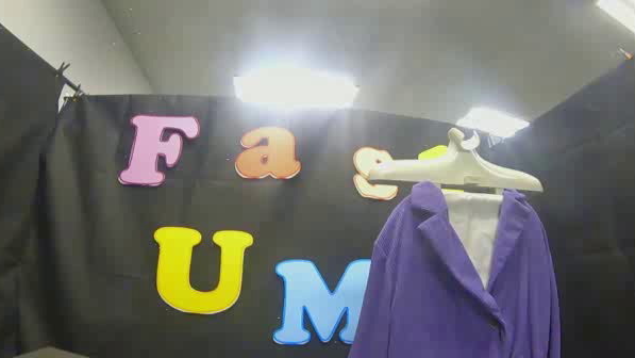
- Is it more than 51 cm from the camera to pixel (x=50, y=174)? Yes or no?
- yes
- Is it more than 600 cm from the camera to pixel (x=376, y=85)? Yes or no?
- no
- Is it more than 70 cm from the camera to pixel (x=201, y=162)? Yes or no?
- yes
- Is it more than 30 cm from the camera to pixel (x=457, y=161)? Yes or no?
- yes
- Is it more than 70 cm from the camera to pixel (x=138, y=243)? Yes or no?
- yes
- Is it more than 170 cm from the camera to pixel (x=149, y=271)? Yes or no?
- no
